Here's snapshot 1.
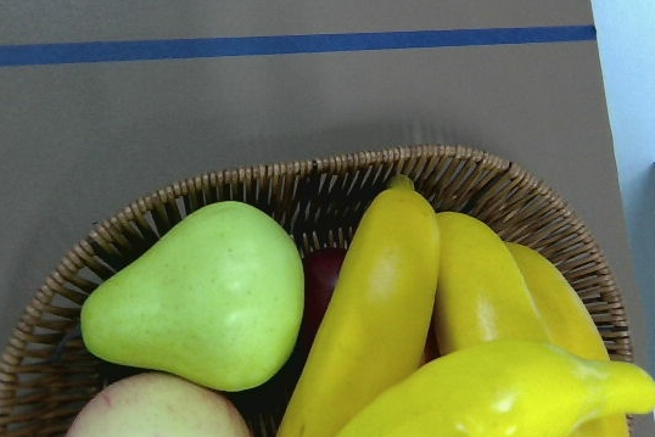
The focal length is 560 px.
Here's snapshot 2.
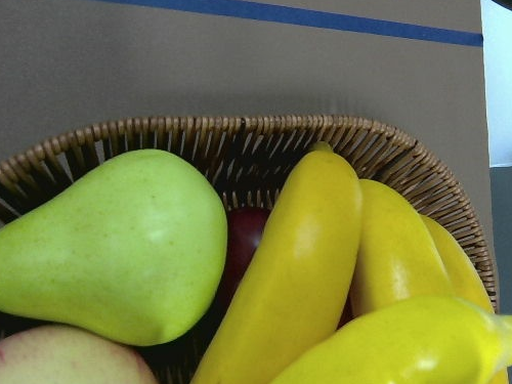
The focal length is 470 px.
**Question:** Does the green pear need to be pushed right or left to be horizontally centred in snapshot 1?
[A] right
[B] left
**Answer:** A

